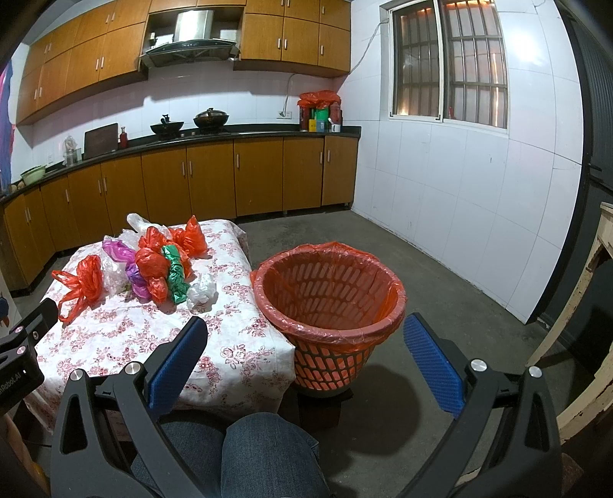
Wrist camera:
Point column 121, row 342 — depth? (Unit: cm)
26.0
is point column 165, row 190 behind the orange basket at pixel column 330, row 302 depth-wise
True or false?
true
what depth is point column 478, row 224 at
(Unit: cm)
115.5
Any idea how far point column 121, row 342 is from the orange basket at pixel column 330, row 302? (Unit: cm)
47.7
which one is more distant point column 207, row 363 or point column 344, row 426
point column 344, row 426
